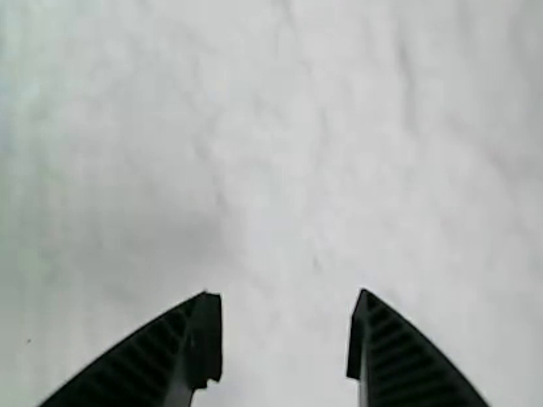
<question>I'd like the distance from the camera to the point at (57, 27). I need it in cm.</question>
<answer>17.5 centimeters.</answer>
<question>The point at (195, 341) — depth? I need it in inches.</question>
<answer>4.7 inches.</answer>
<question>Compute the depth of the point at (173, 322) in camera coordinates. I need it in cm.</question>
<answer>12.1 centimeters.</answer>
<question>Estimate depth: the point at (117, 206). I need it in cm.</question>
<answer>17.5 centimeters.</answer>
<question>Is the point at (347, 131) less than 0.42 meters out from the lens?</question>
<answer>Yes.</answer>
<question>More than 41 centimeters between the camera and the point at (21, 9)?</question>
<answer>No.</answer>
